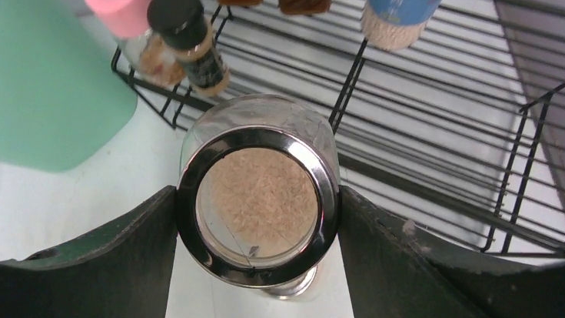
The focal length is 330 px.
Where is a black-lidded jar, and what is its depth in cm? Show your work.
Position in the image: (176, 11)
Opposite edges: (172, 51), (213, 31)
Size in the image = √((213 - 172)² + (51 - 31)²) = 46 px
Actual size ≈ 3.5 cm
Distance = focal length × actual size / size in the image = 330 × 3.5 / 46 = 25.1 cm
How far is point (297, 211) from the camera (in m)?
0.135
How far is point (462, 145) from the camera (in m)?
0.422
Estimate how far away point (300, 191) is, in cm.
13.4
